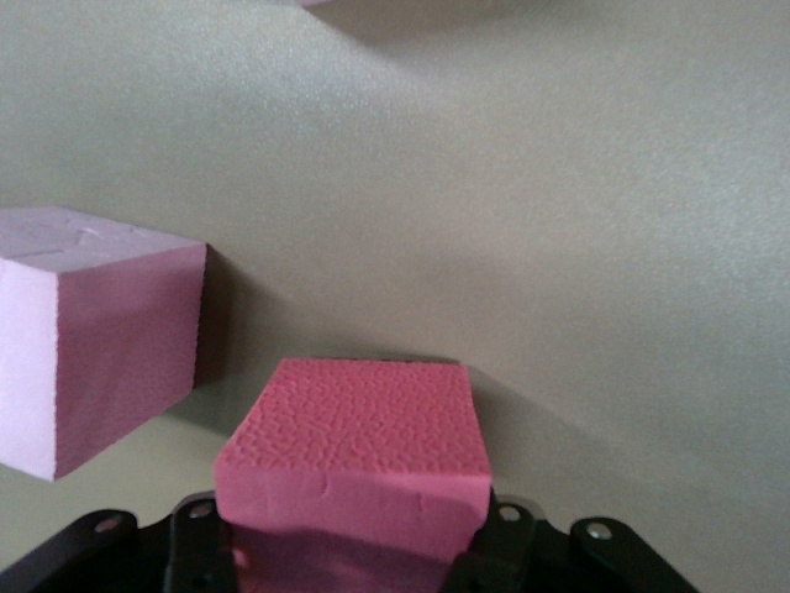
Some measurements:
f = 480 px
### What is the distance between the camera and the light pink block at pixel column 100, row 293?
12.6 cm.

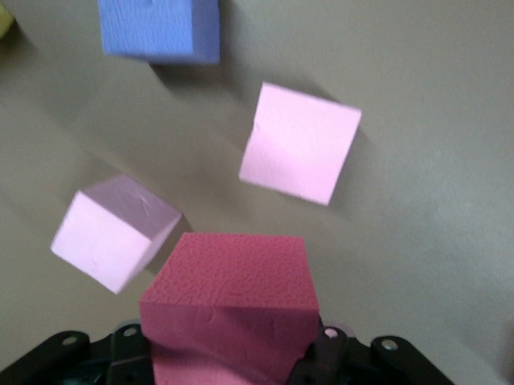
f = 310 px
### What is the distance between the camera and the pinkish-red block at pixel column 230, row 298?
10.2 cm.

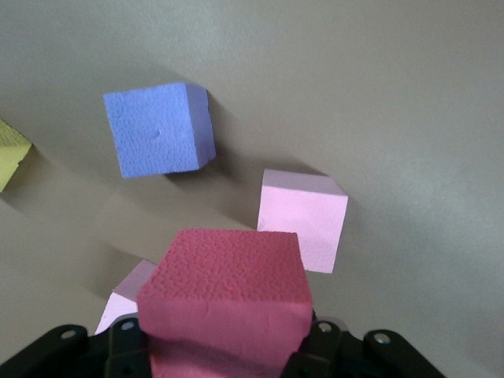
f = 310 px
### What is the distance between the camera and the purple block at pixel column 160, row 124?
20.8 cm.

